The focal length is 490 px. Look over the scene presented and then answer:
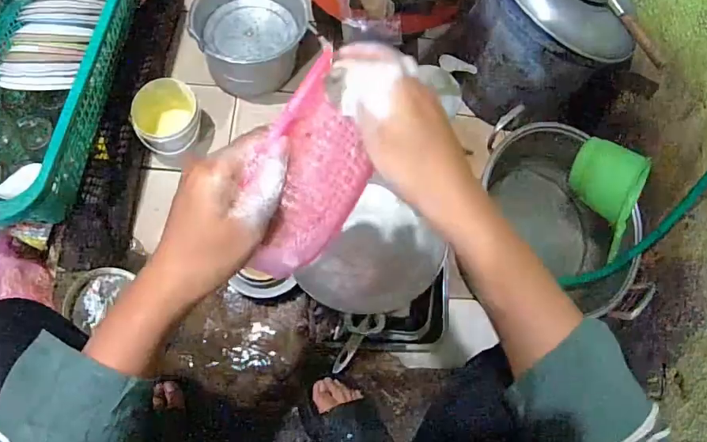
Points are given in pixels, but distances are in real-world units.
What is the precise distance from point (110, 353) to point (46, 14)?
0.712 metres

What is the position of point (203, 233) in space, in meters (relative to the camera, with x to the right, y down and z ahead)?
(-0.092, 0.008, 0.291)

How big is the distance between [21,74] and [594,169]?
39.36 inches

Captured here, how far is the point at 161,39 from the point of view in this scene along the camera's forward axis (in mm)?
922

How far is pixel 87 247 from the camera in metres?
0.792

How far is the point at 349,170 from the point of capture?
0.336 m

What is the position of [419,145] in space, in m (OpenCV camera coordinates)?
(0.043, -0.048, 0.312)

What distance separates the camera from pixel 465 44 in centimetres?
95.9

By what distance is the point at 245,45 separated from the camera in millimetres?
885

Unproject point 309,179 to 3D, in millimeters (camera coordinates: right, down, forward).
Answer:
(-30, -28, 326)

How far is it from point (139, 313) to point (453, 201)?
215 millimetres

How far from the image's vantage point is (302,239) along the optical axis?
343 millimetres

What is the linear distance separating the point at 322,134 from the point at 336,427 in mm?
532

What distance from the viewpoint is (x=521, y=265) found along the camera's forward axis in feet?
0.987

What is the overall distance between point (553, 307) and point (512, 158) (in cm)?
64.4

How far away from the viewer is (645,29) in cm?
78.9

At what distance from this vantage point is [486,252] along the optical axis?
30.2 centimetres
